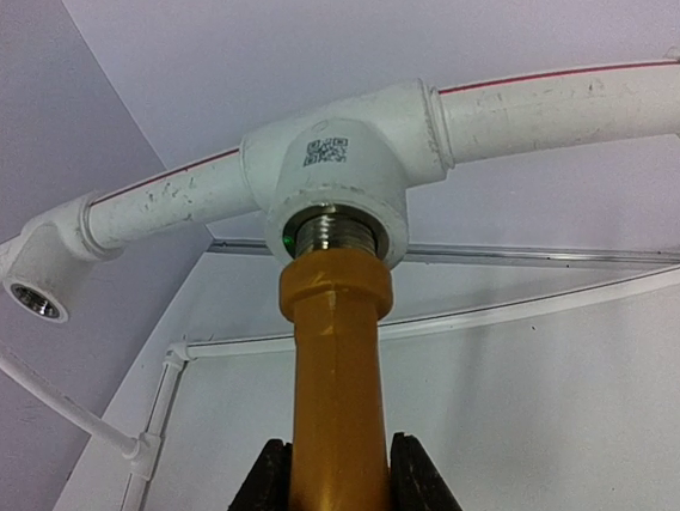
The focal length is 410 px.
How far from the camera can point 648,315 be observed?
411mm

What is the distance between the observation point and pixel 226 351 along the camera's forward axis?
61.6cm

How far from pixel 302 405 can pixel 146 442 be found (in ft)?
1.878

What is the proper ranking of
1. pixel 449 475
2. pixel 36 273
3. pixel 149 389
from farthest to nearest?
pixel 149 389, pixel 449 475, pixel 36 273

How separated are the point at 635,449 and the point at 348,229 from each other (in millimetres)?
429

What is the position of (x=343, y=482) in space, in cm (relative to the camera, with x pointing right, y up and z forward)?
(0.1, -4.4, 7.1)

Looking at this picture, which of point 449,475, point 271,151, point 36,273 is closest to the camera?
point 271,151

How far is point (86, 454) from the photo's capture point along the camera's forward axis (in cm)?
56.1

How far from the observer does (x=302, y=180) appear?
106 mm

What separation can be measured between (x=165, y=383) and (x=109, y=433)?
0.143 meters

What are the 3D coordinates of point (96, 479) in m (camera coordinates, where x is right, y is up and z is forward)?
(-0.395, -0.364, 0.521)

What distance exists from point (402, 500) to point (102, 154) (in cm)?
74.6

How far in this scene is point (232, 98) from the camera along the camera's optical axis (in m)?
0.571

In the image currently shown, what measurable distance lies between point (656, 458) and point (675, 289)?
22.8 cm

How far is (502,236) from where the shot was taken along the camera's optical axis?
582 millimetres

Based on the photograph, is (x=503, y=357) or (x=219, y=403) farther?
(x=219, y=403)

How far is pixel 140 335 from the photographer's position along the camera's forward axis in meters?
0.709

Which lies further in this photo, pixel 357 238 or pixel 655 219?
pixel 655 219

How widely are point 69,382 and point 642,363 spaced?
844 mm

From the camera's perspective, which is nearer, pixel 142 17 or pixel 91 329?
pixel 142 17

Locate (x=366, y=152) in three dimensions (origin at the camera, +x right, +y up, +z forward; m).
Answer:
(0.007, 0.028, 0.110)

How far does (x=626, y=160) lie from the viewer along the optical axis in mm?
409

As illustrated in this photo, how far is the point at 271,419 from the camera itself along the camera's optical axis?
512 millimetres
